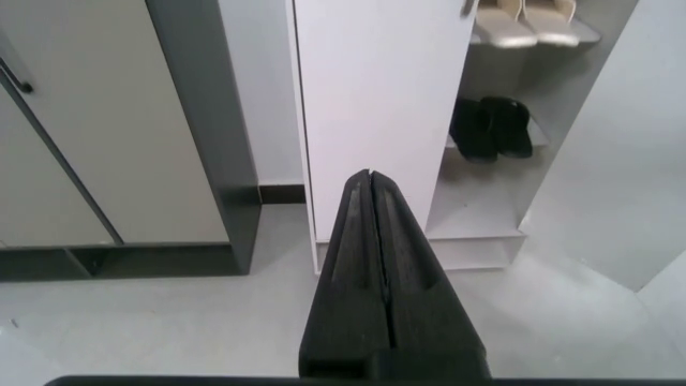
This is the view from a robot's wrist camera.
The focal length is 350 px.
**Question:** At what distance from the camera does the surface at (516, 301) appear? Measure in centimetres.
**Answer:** Roughly 83.5 cm.

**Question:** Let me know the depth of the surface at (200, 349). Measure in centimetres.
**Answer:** Roughly 77.1 cm.

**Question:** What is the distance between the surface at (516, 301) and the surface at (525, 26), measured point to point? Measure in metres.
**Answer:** Roughly 0.601 m.

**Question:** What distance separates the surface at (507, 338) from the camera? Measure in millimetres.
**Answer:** Roughly 779 mm.

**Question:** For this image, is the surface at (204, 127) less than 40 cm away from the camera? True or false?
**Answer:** False.

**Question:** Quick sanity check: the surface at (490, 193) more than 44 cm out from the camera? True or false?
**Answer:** True.

